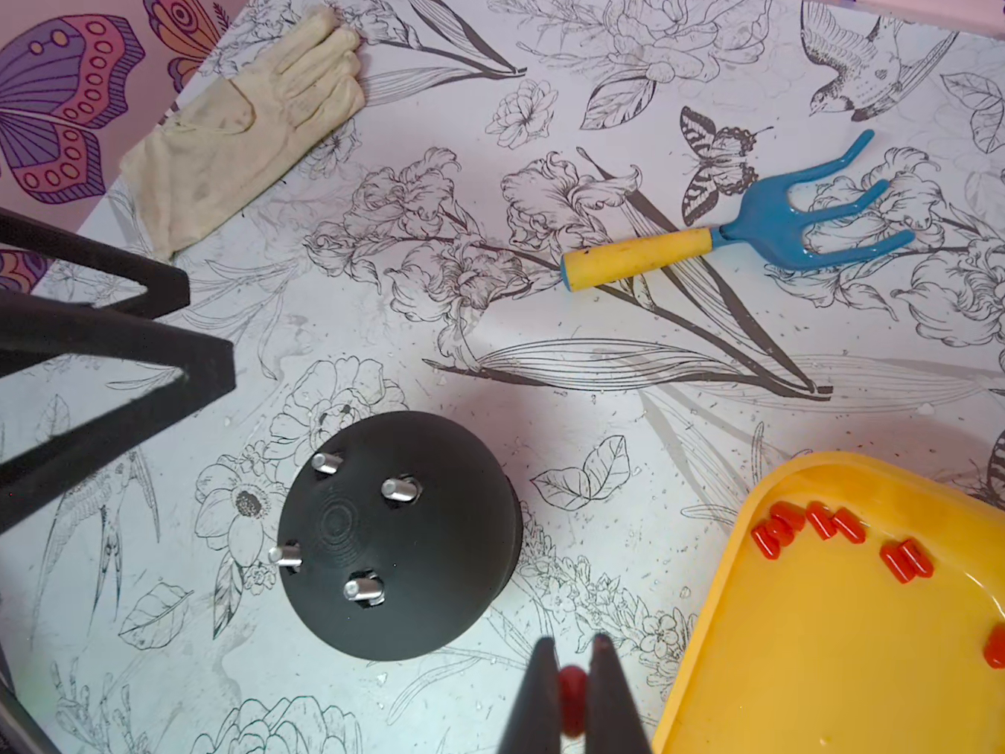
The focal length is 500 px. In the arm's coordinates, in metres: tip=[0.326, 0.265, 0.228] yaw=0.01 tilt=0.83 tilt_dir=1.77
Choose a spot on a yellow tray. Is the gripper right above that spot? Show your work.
Yellow tray: pixel (839, 714)
Spot straight below the gripper: (573, 668)
Error right in the image: about 0.098 m
Error up in the image: about -0.045 m
Image right, in the arm's axes = (cos(yaw), sin(yaw)) = (cos(0.01), sin(0.01)) = (1.000, 0.010)
Image up, in the arm's axes = (-sin(yaw), cos(yaw)) = (-0.010, 1.000)
Move = error right * image right + error up * image up = 0.098 * (1.000, 0.010) + (-0.045) * (-0.010, 1.000) = (0.098, -0.044) m
Goal = tip + move = (0.326, 0.265) + (0.098, -0.044) = (0.424, 0.221) m
Length of the move = sqrt(0.098^2 + (-0.044)^2) = 0.107 m
Lined up (within 0.02 m)? 0.107 >= 0.02, so no
